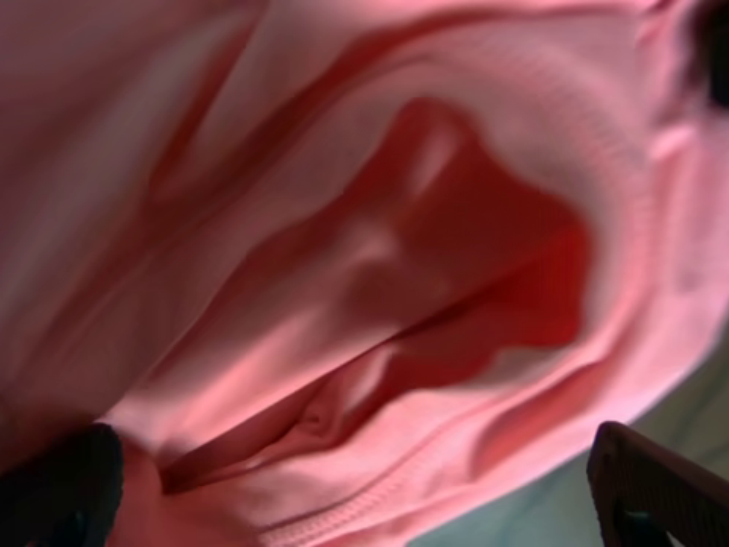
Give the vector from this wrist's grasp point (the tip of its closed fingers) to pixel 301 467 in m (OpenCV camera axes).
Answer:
(-0.009, 0.008, 0.011)

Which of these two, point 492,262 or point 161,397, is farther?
point 492,262

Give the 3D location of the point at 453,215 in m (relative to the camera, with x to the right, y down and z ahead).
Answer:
(0.019, -0.013, 0.110)

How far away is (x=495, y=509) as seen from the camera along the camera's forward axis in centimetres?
18.0

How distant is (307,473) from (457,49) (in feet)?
0.31

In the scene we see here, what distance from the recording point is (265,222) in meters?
0.10

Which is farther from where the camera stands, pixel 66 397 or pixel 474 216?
pixel 474 216

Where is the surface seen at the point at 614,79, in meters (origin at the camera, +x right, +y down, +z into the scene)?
(0.054, -0.042, 0.107)

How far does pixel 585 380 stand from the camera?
0.12 meters

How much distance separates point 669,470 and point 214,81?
100mm

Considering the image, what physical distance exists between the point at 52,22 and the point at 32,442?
0.259 ft

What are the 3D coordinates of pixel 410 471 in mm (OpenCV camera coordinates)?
(11, 46, 113)

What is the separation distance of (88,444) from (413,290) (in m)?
0.07

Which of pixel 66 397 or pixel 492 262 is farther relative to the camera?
pixel 492 262

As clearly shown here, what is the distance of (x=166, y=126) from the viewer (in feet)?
0.30

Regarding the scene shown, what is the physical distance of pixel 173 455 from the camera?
101 mm

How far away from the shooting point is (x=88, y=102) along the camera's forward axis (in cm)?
8.9

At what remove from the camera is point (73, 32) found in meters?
0.09

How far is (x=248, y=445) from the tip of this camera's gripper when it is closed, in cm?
2.5

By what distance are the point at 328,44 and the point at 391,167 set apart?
0.088 ft

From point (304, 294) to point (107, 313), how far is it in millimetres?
38

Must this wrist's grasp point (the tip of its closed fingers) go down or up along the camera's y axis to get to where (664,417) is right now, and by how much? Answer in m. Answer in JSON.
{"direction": "down", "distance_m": 0.023}

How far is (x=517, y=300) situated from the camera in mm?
118

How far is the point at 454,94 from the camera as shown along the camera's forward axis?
101 millimetres

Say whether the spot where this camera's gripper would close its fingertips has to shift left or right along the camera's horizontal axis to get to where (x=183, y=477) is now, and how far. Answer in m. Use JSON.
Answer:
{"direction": "left", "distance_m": 0.035}
